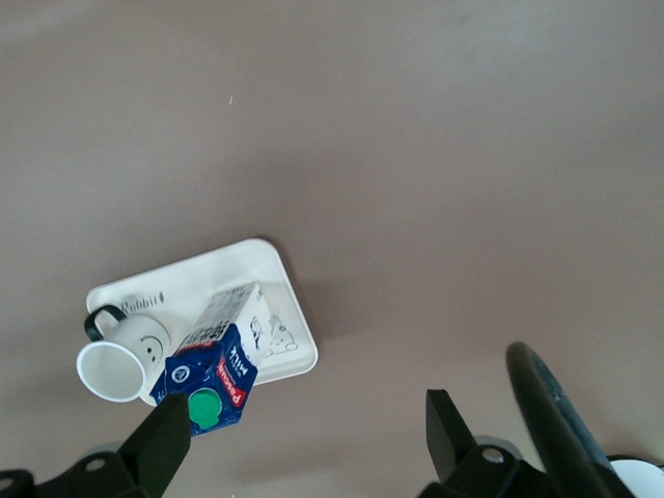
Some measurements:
[request] farther from camera: the milk near (213,358) or pixel (138,470)?
[reply] The milk near (213,358)
[request] Tell me how far into the scene pixel (529,233) sits, measured from the camera.
[reply] Approx. 0.516m
[request] Seen from the camera, which is farther off, pixel (143,147) or pixel (391,462)?
[reply] Pixel (391,462)
[request] If I'm looking through this camera, how far away is pixel (49,375)?
[reply] Approx. 0.653m
[request] Can you tell how far pixel (247,433) is from the camera?
[reply] Approx. 0.664m
[request] Based on this photo, what's the distance between the milk near (213,358) and pixel (138,470)?
[reply] Approx. 0.297m
[request] From where this photo was taken, how far away is pixel (271,423)?
[reply] Approx. 0.653m
